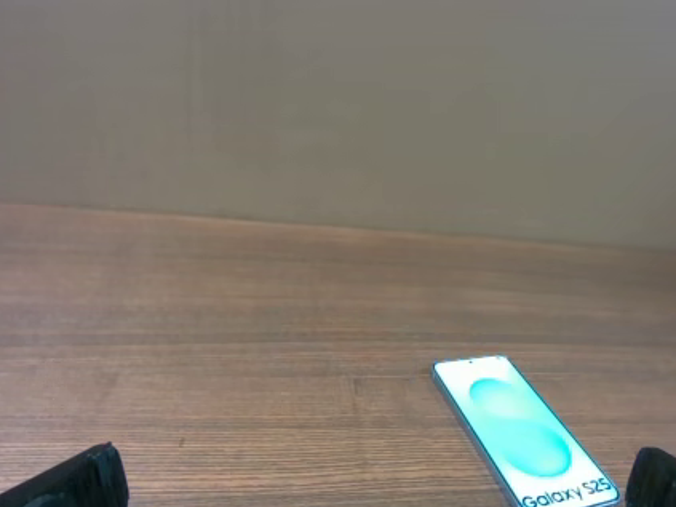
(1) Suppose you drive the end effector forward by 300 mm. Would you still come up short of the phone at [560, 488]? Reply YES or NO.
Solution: NO
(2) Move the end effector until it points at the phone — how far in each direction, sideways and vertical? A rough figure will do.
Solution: right 108 mm / down 176 mm
